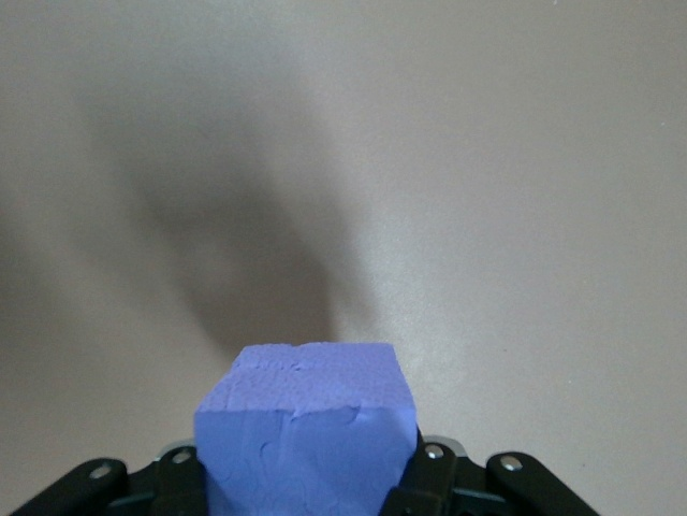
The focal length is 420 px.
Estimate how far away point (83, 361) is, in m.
0.23
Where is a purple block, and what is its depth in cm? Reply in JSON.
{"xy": [306, 430], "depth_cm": 10.9}
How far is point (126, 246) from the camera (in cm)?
23.0
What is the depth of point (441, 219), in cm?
24.0
